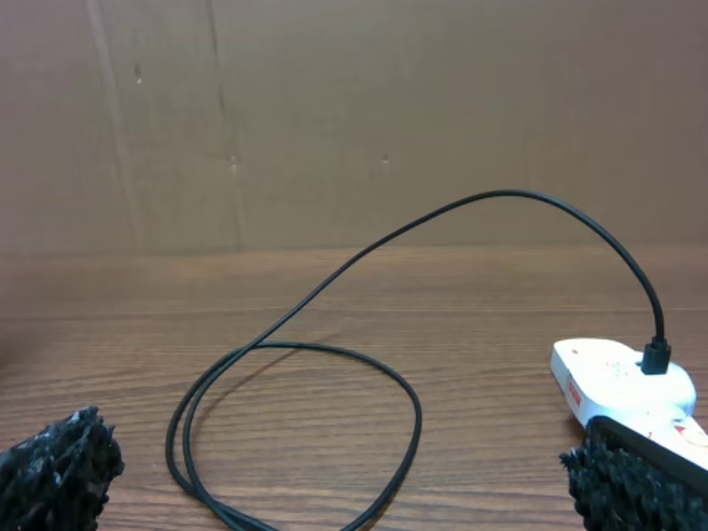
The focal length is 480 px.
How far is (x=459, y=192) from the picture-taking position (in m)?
0.61

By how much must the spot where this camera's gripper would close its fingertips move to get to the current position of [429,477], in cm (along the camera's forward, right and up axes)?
(21.0, 4.9, -10.1)

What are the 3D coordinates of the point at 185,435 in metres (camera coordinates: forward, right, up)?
(0.336, -0.119, -0.120)

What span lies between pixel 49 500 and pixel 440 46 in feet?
1.86

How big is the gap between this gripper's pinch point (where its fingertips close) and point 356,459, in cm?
24.5

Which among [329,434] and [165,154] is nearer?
[329,434]

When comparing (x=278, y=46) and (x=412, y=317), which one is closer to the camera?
(x=412, y=317)

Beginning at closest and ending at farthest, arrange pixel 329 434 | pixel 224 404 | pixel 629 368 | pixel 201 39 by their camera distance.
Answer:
pixel 629 368
pixel 329 434
pixel 224 404
pixel 201 39

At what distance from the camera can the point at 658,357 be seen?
28.8cm

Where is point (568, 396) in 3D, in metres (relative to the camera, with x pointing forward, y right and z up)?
(0.334, 0.150, -0.091)

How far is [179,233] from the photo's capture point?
646 mm

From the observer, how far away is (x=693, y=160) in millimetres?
585

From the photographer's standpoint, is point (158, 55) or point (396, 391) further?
point (158, 55)

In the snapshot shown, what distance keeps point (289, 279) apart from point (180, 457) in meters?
0.27

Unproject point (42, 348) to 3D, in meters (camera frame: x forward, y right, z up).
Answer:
(0.453, -0.299, -0.080)

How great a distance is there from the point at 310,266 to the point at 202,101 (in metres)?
0.24

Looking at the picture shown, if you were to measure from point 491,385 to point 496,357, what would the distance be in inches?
1.48

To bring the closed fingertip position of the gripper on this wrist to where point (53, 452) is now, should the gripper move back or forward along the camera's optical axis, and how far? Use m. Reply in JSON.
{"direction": "back", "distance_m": 0.020}

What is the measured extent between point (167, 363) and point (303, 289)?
0.553 feet

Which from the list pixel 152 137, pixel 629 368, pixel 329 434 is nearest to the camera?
pixel 629 368

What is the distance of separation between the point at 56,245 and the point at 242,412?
1.521ft

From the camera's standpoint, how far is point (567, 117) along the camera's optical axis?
1.869 feet

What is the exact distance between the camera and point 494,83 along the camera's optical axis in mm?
557

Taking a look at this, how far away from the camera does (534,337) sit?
43.7 cm

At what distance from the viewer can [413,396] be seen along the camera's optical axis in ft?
1.22

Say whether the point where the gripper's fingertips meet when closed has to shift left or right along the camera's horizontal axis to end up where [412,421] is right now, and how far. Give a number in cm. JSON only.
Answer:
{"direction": "right", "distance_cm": 4.3}

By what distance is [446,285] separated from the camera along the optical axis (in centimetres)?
53.6
